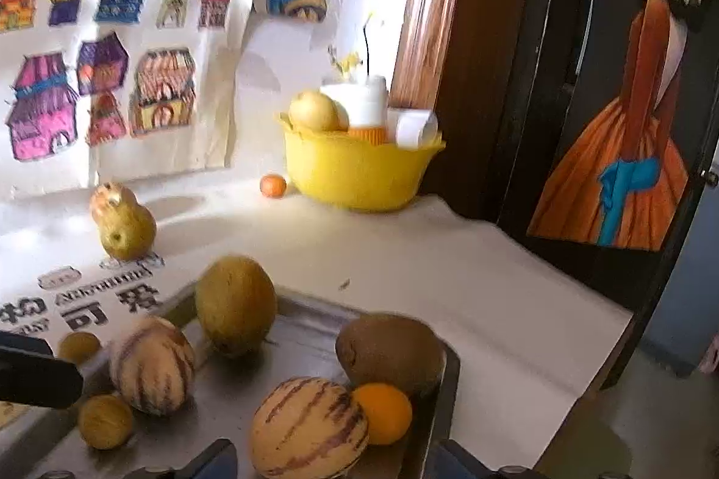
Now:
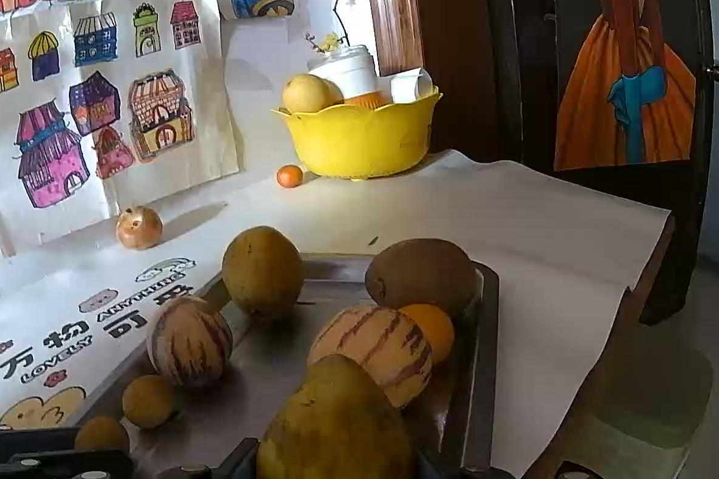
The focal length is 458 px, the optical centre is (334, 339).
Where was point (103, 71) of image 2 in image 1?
[120, 34]
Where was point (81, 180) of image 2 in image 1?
[68, 141]
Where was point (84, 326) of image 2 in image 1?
[41, 305]
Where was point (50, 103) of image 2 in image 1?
[58, 54]
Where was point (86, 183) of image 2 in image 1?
[72, 146]
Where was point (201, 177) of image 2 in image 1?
[186, 164]
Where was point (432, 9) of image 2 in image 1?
[459, 55]
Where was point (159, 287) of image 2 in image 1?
[124, 281]
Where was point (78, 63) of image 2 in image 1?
[97, 18]
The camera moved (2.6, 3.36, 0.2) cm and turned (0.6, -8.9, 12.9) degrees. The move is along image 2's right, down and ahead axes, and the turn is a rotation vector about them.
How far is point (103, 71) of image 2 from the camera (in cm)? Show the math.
Match in image 1: (120, 34)
Lens distortion: too large to triangulate
Depth by eye ≈ 39.8 cm
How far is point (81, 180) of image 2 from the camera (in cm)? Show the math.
Match in image 1: (68, 141)
Lens distortion: too large to triangulate
Depth by eye ≈ 43.0 cm
